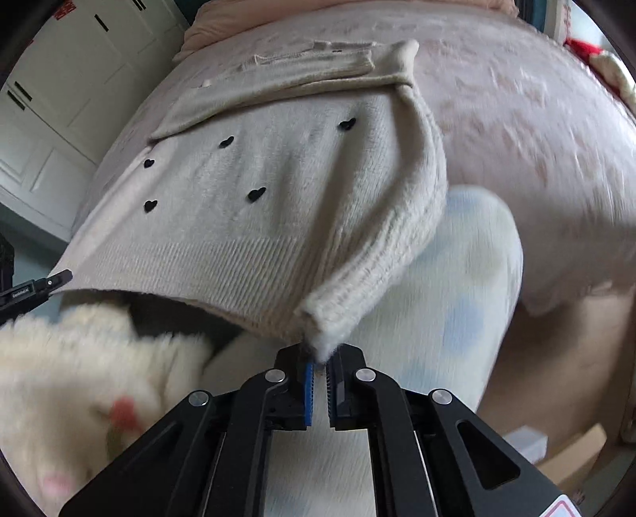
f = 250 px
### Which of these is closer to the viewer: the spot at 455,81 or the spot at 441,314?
spot at 441,314

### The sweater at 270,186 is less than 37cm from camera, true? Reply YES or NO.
YES

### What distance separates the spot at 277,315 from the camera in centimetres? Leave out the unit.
14.4

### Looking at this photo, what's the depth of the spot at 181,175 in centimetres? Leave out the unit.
27.7

